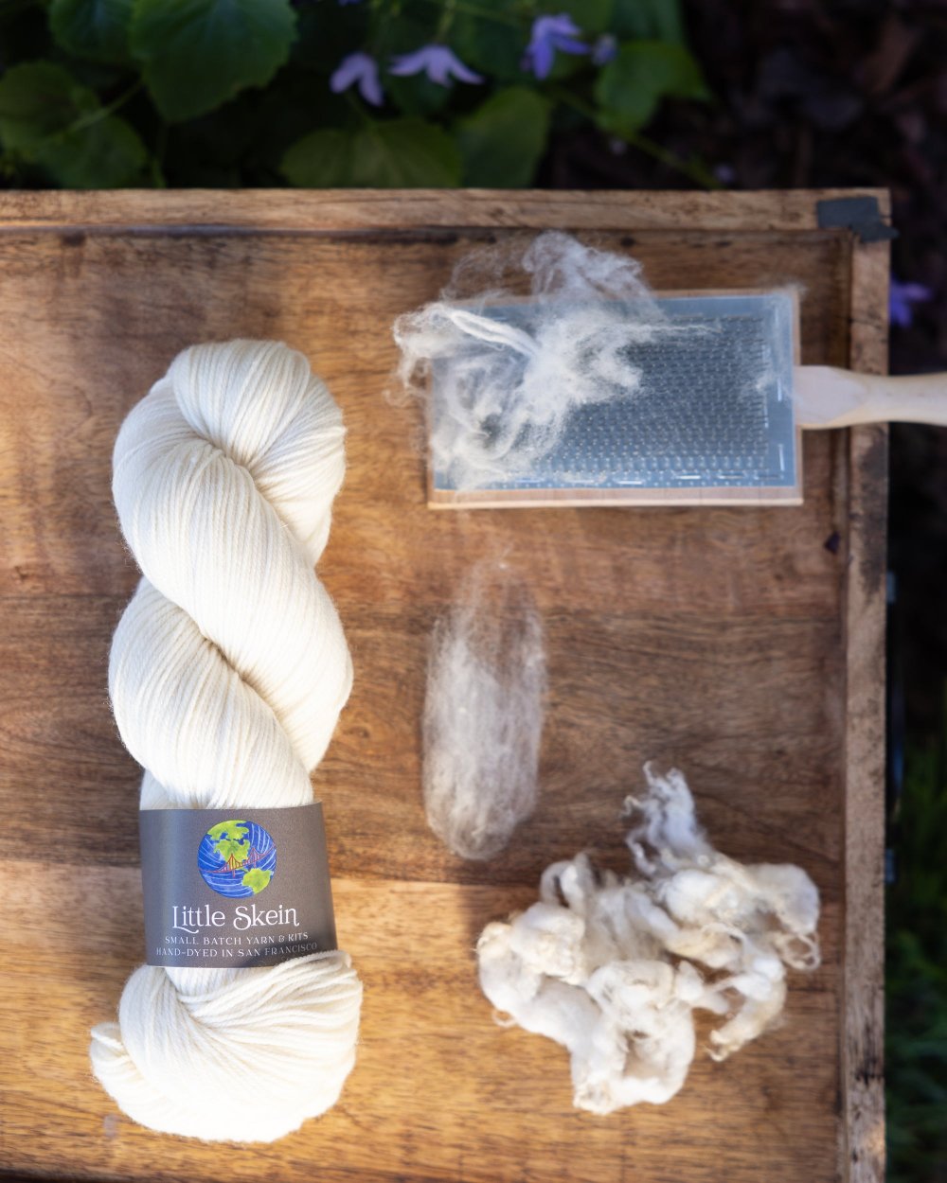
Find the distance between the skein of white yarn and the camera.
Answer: 48.8 centimetres
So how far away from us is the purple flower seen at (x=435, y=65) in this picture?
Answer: 55.3 centimetres
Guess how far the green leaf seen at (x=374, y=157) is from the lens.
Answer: 57.2 centimetres
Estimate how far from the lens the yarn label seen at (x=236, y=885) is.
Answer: 49.3 centimetres
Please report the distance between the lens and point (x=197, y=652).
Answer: 49.4 centimetres
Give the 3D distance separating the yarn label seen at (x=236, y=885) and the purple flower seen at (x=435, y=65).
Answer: 29.8 centimetres
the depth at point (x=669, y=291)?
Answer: 53.7 centimetres
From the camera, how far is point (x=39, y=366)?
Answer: 54.3 centimetres
